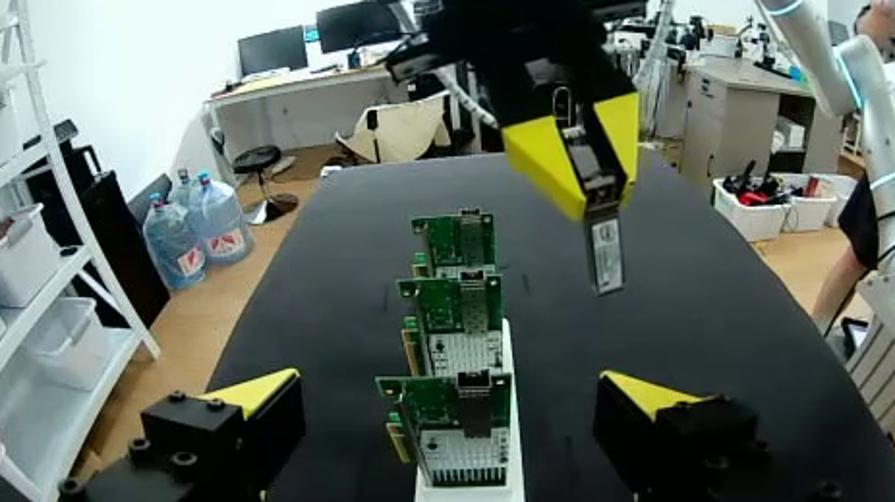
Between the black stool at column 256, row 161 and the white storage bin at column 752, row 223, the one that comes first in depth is the white storage bin.
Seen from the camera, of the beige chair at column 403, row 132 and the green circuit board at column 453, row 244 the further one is the beige chair.
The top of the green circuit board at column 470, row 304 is 0.151 m above the table.
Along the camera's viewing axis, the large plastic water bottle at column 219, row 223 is 1.784 m out.
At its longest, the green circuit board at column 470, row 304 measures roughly 0.056 m.
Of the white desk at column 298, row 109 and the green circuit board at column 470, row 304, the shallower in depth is the green circuit board.
